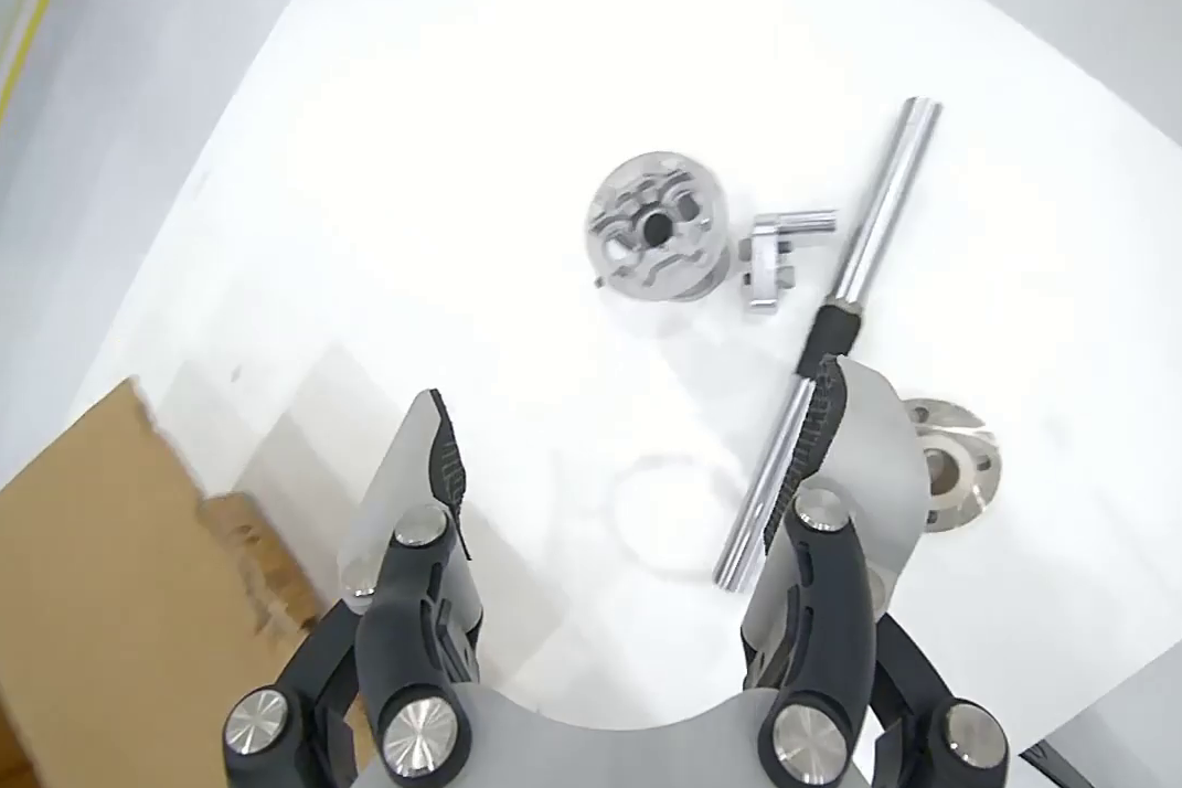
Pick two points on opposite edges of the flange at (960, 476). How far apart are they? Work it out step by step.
Actual size ≈ 5.0 cm
Edges: (946, 400), (969, 520)
Apparent size = √((969 - 946)² + (520 - 400)²) = 122 px
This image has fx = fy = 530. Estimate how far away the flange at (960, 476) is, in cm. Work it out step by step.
Distance = focal length × actual size / apparent size = 530 × 5.0 / 122 = 21.7 cm
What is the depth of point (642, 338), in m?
0.264
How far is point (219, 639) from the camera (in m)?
0.205
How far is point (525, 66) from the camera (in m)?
0.289
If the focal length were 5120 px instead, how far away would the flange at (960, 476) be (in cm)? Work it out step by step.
Distance = focal length × actual size / apparent size = 5120 × 5.0 / 122 = 209.8 cm
